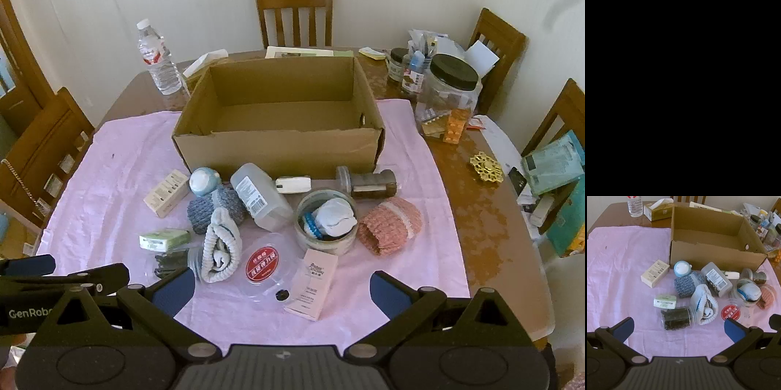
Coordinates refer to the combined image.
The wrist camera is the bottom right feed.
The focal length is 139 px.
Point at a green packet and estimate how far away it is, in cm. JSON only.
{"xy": [665, 301], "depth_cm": 28.4}
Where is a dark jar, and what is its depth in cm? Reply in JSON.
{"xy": [677, 318], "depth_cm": 28.5}
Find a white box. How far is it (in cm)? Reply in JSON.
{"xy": [655, 276], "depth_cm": 35.8}
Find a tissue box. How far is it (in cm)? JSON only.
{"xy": [660, 210], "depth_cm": 52.4}
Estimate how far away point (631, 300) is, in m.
0.336
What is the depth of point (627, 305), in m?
0.327
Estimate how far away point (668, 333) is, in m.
0.302
